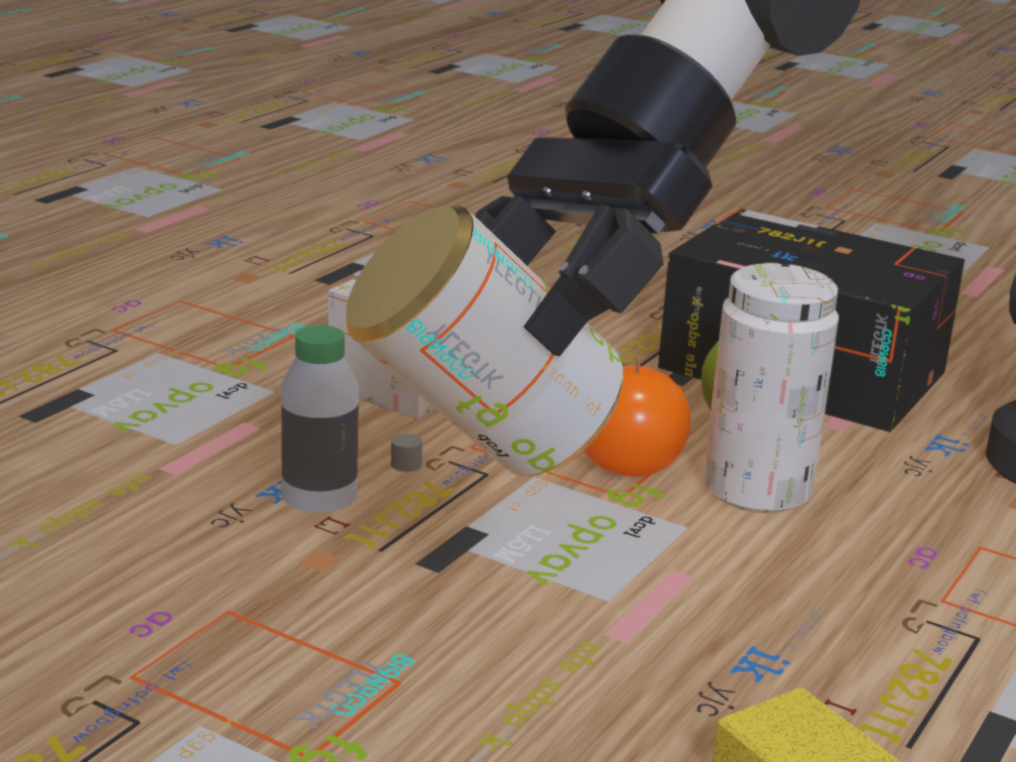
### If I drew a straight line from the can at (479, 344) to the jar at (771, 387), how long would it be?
36.5 centimeters

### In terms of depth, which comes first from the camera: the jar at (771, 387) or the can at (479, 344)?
the can

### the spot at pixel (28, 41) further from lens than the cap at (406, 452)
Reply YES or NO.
YES

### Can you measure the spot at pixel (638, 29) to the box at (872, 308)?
127.6 centimeters

